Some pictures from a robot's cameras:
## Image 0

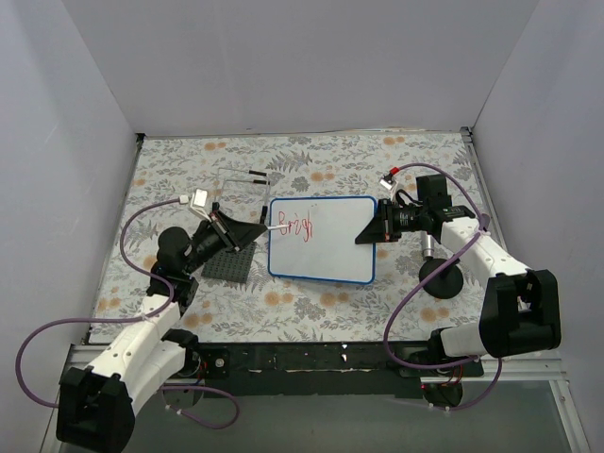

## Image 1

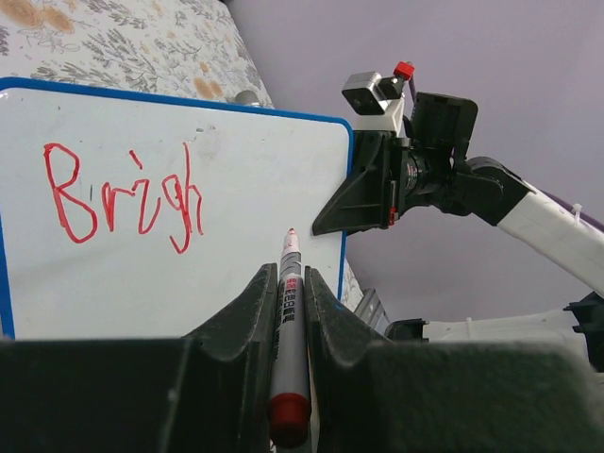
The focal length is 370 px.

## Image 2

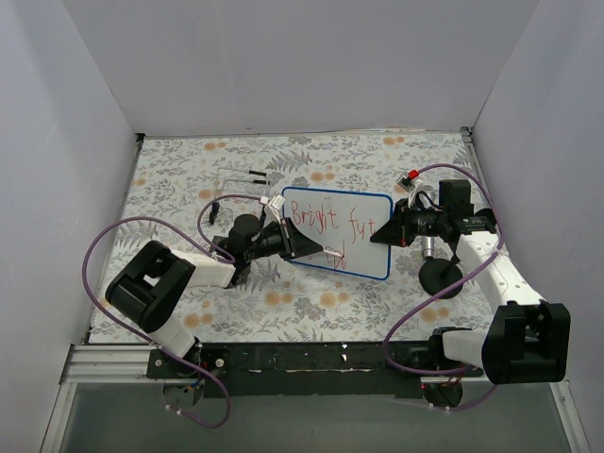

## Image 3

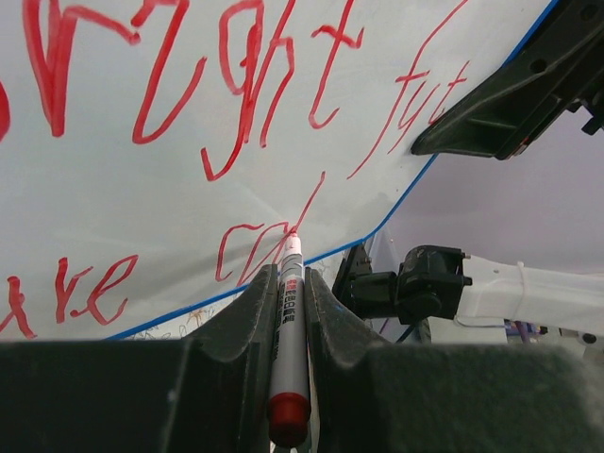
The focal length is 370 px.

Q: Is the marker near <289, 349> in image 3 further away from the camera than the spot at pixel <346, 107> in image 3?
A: nope
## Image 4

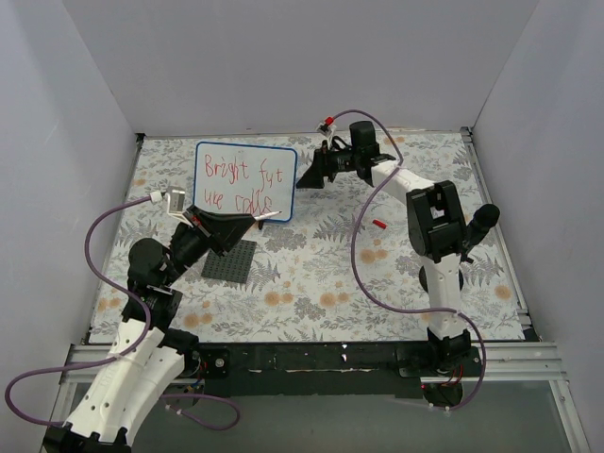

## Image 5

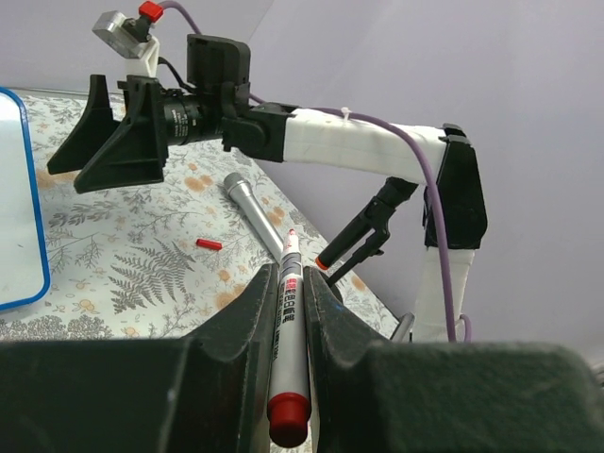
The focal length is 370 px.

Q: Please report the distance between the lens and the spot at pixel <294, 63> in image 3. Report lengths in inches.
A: 4.6
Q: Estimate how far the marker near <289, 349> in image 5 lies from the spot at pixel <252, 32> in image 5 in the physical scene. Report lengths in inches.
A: 37.7
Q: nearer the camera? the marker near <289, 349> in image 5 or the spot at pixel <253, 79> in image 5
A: marker near <289, 349> in image 5
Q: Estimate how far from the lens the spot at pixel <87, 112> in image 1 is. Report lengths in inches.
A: 9.1
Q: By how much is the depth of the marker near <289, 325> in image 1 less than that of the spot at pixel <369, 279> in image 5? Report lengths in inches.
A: 30.9
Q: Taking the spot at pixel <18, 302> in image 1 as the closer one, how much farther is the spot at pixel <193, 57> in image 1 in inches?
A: 14.6
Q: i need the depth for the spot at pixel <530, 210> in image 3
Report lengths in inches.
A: 26.0
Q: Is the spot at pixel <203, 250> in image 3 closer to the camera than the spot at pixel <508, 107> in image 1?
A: yep
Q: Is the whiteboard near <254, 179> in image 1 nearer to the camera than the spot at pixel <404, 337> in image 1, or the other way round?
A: whiteboard near <254, 179> in image 1
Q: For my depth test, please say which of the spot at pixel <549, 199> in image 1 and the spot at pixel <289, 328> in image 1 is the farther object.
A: spot at pixel <549, 199> in image 1
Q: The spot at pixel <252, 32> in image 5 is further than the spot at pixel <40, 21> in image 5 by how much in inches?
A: 13.2
